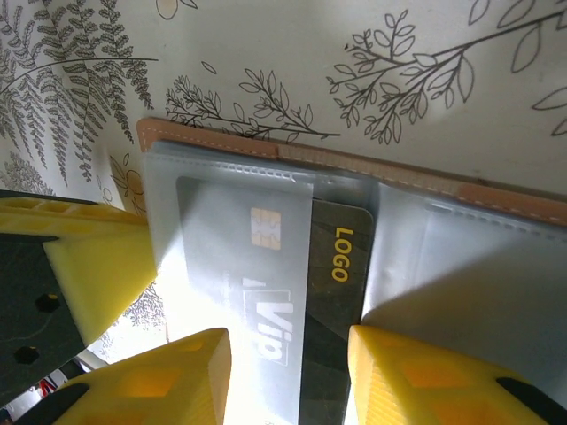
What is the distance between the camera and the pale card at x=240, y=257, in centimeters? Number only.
10.4
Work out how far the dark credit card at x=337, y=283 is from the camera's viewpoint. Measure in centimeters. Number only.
9.1
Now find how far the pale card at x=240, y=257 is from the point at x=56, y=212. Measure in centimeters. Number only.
7.3
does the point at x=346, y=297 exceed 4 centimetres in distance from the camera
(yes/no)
yes
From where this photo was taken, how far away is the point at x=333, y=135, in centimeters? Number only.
8.3
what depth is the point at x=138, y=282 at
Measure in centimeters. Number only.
12.1
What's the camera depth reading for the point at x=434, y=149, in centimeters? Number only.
7.2
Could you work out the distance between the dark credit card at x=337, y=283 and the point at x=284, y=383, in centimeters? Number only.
4.7
